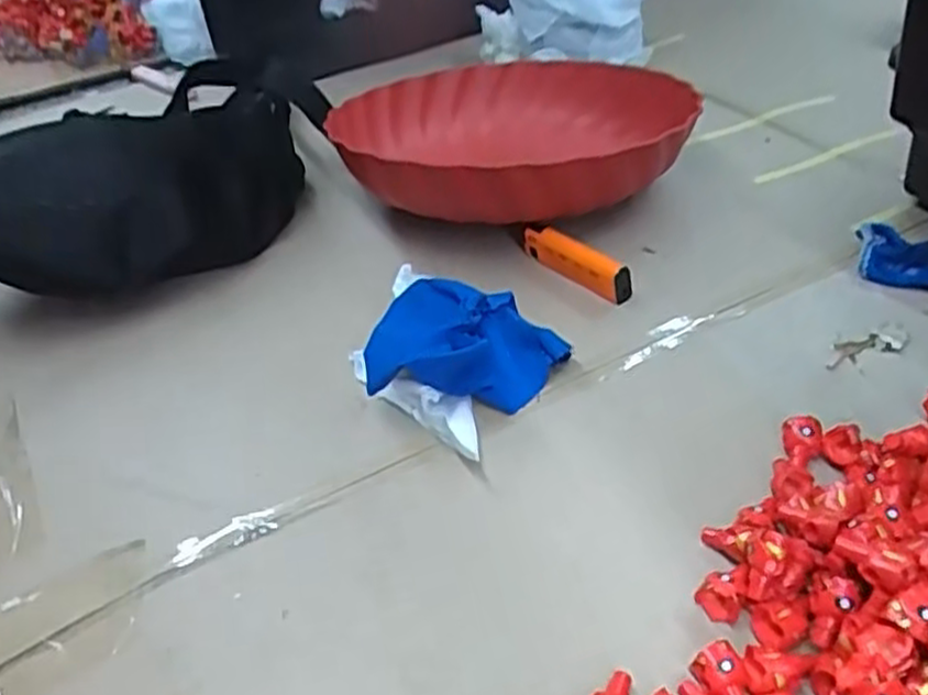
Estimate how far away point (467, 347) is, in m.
0.403
